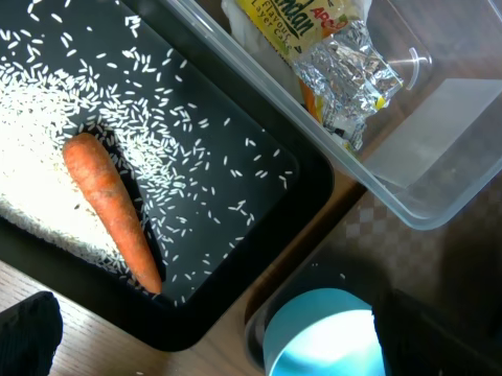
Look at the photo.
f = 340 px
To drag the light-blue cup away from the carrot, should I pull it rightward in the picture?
Yes
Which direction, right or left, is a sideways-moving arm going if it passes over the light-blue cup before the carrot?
Left
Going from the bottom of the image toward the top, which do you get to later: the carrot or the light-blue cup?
The carrot
